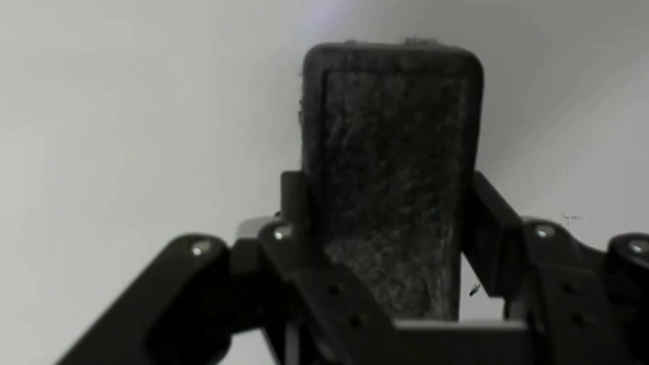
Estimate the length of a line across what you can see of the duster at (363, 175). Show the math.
Real span ≈ 4.6 cm
Opposite edges: (302, 170), (467, 184)
Span in the image = √((467 - 302)² + (184 - 170)²) = 166 px
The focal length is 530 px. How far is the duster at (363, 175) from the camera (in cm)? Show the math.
Distance = focal length × real span / span in the image = 530 × 4.6 / 166 = 14.7 cm
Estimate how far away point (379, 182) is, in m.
0.149
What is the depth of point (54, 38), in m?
0.240
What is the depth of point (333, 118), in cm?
14.5
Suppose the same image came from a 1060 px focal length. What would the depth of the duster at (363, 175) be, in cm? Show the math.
Distance = focal length × real span / span in the image = 1060 × 4.6 / 166 = 29.4 cm
